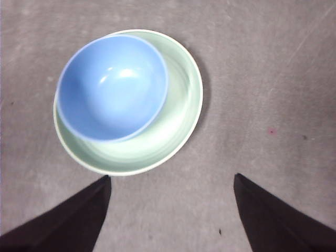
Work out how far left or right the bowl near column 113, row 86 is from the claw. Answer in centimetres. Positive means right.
-8.7
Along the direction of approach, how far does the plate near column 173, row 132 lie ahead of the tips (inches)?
7.1
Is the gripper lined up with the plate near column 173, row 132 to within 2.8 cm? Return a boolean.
false
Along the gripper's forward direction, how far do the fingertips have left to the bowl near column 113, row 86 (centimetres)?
23.9
